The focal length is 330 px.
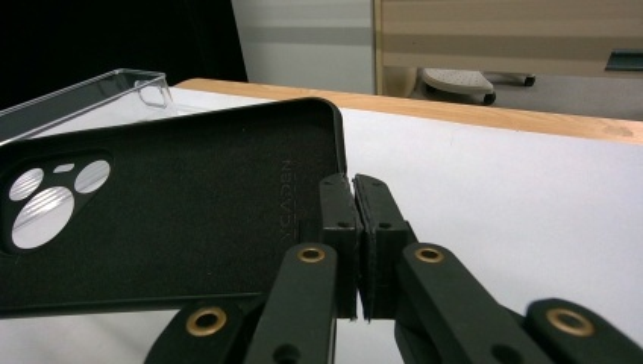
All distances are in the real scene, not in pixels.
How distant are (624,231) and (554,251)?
0.051m

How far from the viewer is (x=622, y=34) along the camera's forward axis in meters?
1.011

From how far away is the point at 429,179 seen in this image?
28.5cm

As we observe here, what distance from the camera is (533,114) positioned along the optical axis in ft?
1.286

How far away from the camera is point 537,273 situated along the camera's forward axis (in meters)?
0.199

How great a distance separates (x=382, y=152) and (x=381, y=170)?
1.25 inches

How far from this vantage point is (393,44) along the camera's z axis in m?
1.386

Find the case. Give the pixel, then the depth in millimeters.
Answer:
(167,220), 107 millimeters

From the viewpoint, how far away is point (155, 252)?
99 mm

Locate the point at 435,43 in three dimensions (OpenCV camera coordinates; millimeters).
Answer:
(455, -547, 1296)

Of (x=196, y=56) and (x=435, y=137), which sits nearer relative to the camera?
(x=435, y=137)

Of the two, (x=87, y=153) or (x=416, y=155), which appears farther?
(x=416, y=155)

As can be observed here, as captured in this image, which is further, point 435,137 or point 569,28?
point 569,28

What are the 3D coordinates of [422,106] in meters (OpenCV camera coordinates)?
(0.138, -0.102, 0.448)

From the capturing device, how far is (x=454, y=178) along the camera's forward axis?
0.926 feet

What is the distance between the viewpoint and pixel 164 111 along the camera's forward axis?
398mm

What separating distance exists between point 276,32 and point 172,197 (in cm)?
165.8

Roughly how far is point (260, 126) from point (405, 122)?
27.9cm

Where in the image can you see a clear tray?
(93, 91)
